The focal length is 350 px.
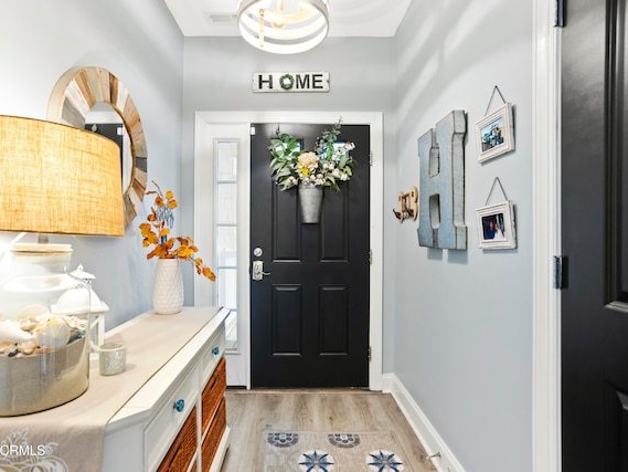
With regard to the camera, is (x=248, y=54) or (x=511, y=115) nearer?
(x=511, y=115)

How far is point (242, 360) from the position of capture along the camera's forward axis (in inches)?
110

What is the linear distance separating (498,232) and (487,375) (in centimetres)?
60

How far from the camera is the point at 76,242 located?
1.40 m

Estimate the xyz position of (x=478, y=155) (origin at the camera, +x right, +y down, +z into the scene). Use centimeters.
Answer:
(72, -36, 160)

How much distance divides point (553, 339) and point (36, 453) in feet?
4.74

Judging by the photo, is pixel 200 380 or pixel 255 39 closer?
pixel 200 380

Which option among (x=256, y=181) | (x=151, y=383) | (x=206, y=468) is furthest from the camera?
(x=256, y=181)

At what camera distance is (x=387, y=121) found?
2.88 metres

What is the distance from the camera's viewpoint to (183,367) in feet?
3.88

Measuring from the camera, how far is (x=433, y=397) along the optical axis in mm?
2069

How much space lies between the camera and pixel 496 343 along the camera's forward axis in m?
1.46

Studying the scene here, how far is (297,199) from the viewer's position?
2.81 meters

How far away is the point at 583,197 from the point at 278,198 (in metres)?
2.06

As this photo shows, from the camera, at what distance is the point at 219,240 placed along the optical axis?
9.31ft

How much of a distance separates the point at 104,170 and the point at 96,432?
2.03 feet

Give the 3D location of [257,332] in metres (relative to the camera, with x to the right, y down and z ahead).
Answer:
(-0.45, 0.77, 2.81)

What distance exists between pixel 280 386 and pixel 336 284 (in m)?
0.92

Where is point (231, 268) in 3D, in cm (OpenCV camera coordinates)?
(-67, 26, 283)

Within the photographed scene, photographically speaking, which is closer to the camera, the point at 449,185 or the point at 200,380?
the point at 200,380

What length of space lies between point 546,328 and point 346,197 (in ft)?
6.01

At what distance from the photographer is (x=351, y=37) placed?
9.35 feet

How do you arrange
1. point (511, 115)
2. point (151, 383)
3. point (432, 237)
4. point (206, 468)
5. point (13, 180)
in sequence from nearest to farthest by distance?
point (13, 180)
point (151, 383)
point (511, 115)
point (206, 468)
point (432, 237)
